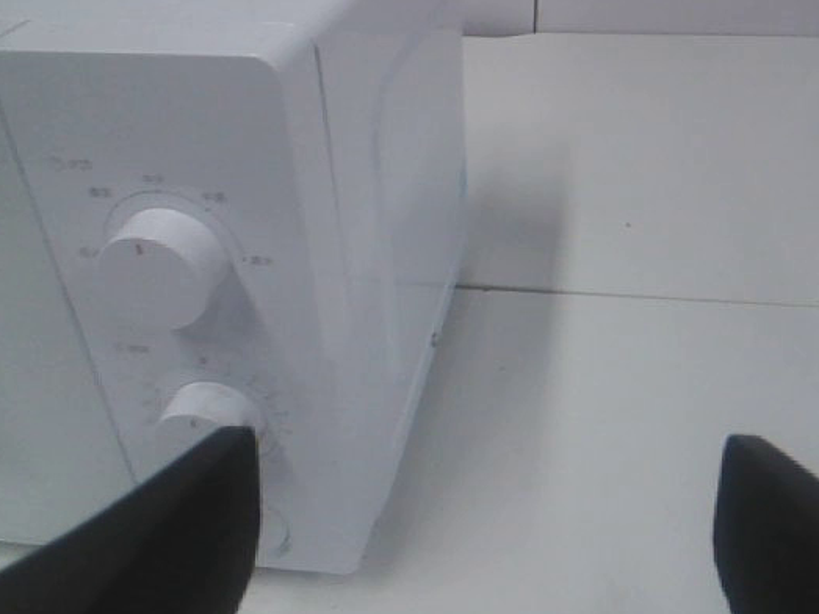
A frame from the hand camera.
Does the TCP fall short of the dial at (165, 263) after 6.2 cm along its heading? -> Yes.
Give me the side offset to the dial at (165, 263), measured from the fingertips. Give it in centimeters. Digits only. Use signs: + is right. -> -10.6
